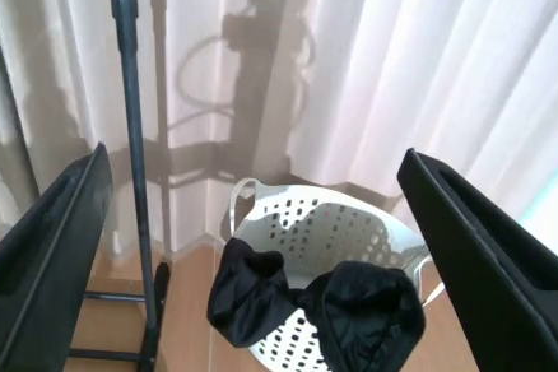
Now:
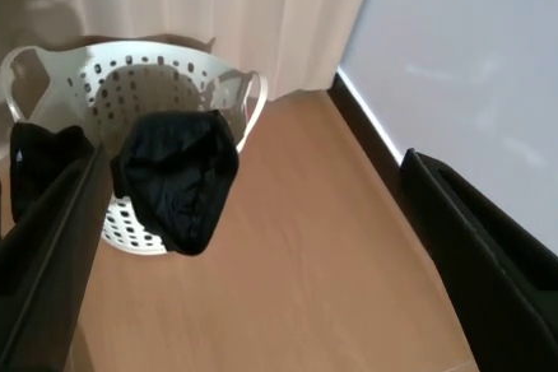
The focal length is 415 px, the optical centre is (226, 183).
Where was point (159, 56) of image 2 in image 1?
[344, 207]
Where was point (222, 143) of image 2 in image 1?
[407, 303]
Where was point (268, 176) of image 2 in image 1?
hidden
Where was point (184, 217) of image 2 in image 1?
[361, 360]
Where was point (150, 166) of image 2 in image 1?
[337, 303]
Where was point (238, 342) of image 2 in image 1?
out of view
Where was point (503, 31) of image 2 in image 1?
out of view
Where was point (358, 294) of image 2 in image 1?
out of view
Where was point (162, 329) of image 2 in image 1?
out of view
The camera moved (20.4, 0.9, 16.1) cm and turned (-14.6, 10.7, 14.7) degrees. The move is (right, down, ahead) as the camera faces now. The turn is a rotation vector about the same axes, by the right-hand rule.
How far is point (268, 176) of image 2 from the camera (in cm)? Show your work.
In image 1: hidden, so can't triangulate
Depth: about 108.3 cm
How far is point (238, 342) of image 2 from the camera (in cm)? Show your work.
In image 1: out of view, so can't triangulate
Depth: about 84.2 cm
